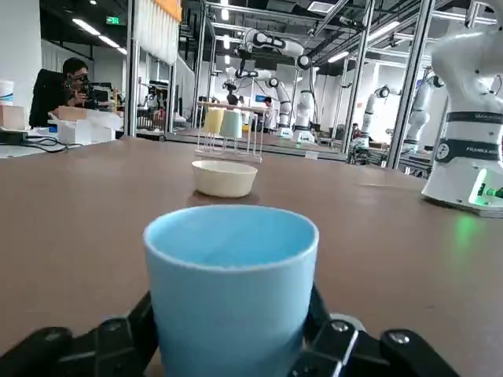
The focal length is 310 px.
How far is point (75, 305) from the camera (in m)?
0.196
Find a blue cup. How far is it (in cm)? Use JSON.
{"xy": [229, 307], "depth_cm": 9.8}
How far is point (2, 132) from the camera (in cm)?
84.7
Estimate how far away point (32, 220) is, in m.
0.324
